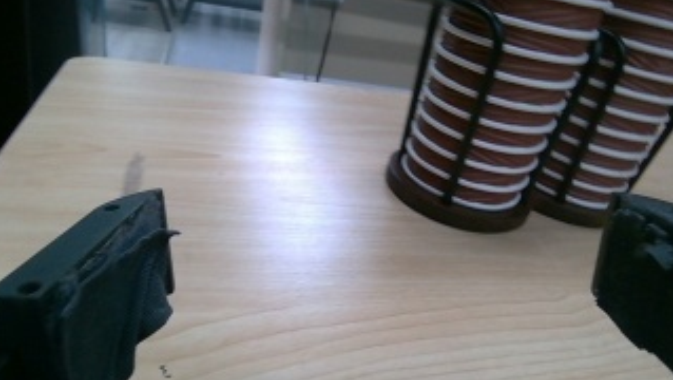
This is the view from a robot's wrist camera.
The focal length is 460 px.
**I'd like the distance from the camera to the spot at (287, 169). [cm]**
32.4

**The spot at (401, 157) — depth? [cm]**
33.9

**distance camera the spot at (568, 292)
[cm]**
26.3

**Quick one: depth of the spot at (583, 24)? [cm]**
24.6

**Find the distance between the spot at (391, 49) and the camera. [cm]**
172.0

